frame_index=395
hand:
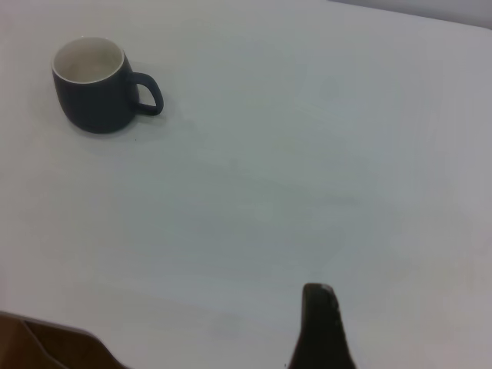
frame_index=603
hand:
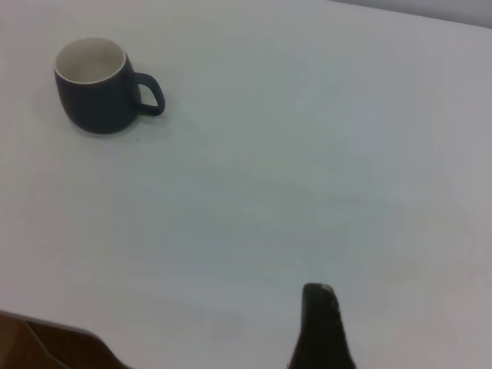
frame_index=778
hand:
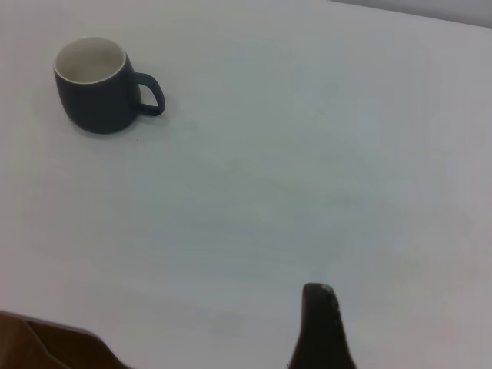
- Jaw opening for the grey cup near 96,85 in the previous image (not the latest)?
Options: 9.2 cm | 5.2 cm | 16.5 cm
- 9.2 cm
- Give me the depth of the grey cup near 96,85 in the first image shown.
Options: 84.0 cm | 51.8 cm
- 51.8 cm
